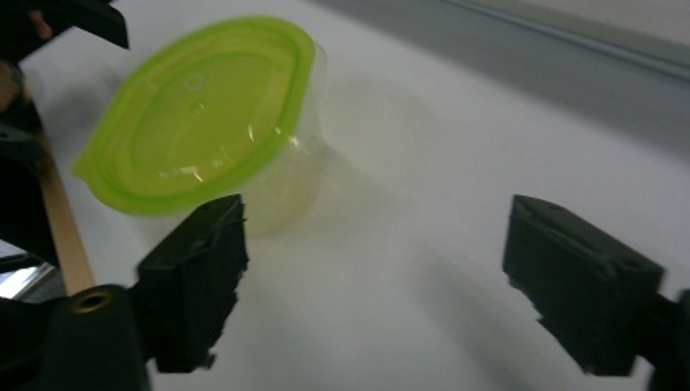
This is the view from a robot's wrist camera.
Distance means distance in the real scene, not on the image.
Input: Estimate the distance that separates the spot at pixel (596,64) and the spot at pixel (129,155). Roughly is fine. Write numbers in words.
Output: Twenty-two centimetres
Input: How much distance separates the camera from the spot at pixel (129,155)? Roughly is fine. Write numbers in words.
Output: Fifteen centimetres
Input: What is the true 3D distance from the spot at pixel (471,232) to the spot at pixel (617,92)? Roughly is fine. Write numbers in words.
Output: Ten centimetres
